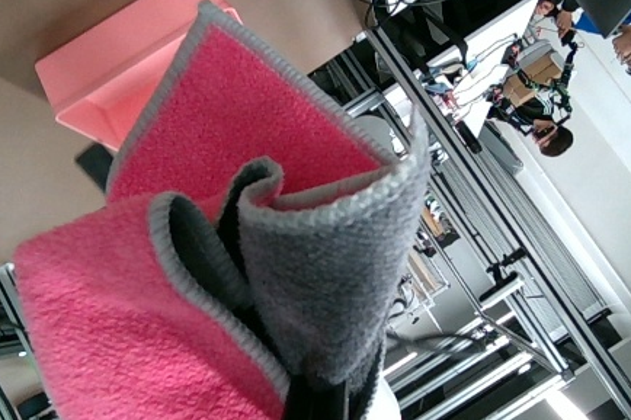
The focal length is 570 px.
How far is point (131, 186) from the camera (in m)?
0.192
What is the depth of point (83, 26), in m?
0.891
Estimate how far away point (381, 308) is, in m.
0.153
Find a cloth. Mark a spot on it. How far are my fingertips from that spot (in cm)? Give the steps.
Where the fingertips would meet: at (318, 408), depth ≈ 16.4 cm
Cloth: at (237, 268), depth ≈ 16.6 cm
Ahead = object depth - fingertip depth = 16.6 - 16.4 = 0.2 cm
Right of the fingertips ≈ -2.4 cm
Down from the fingertips ≈ -4.1 cm
Distance = √(ahead² + right² + down²) = √(0.2² + (-2.4)² + (-4.1)²) = 4.8 cm
